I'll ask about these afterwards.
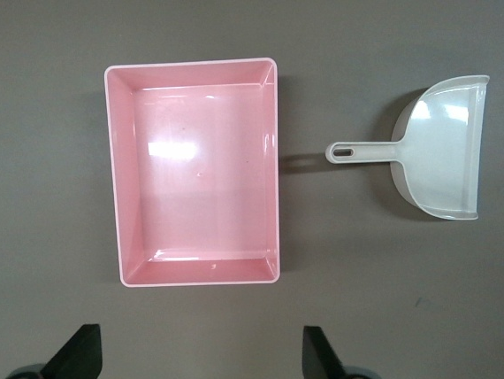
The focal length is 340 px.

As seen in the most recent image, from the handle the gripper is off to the left.
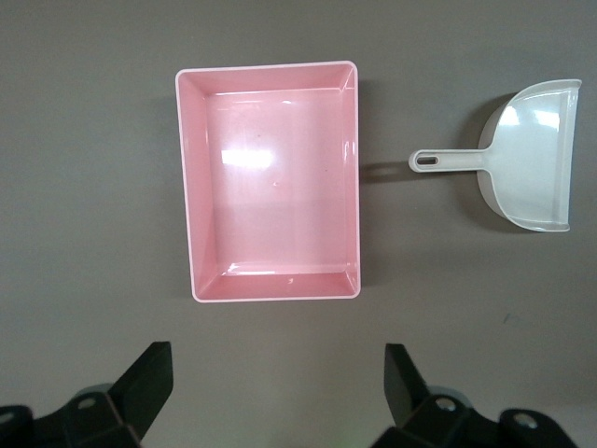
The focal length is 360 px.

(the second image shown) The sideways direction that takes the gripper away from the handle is left.
